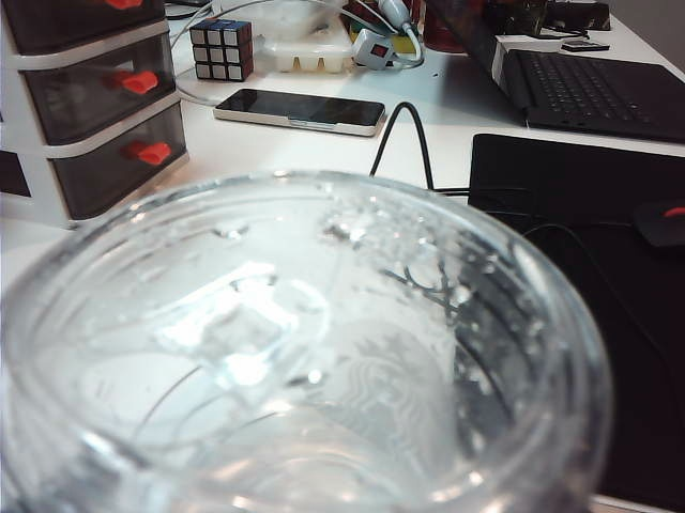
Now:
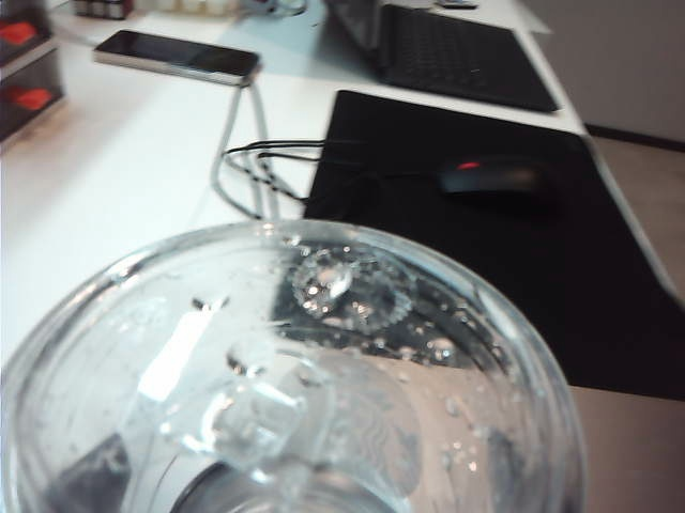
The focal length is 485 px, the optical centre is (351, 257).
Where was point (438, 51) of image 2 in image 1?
[583, 89]
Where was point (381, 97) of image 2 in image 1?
[529, 139]
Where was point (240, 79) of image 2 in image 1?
[366, 129]
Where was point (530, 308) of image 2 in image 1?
out of view
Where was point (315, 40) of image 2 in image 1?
[438, 88]
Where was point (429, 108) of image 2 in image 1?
[591, 148]
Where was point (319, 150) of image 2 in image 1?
[465, 198]
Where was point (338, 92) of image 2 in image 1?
[477, 136]
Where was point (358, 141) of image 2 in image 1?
[513, 188]
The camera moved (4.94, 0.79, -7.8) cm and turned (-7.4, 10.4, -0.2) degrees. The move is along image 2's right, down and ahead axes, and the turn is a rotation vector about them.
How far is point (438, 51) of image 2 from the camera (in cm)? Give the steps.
Match in image 1: (583, 89)
Lens distortion: small
With the camera's turn undone = (583, 89) rotated by (7.4, -10.4, 0.2) degrees = (492, 30)
Parallax in x = 492 − 438 = 54 px
Pixels from centre = 492 − 351 = 141 px
Depth = (focal length × move right − pixels from centre × move ahead) ÷ parallax = (485 × 4.94 − 141 × (-7.8)) ÷ 54 = (2395.9 − (-1099.8)) ÷ 54 = 3495.7 ÷ 54 = 64.7 cm
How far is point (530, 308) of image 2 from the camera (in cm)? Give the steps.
Match in image 1: out of view, so can't triangulate
Estimated depth ≈ 32.2 cm
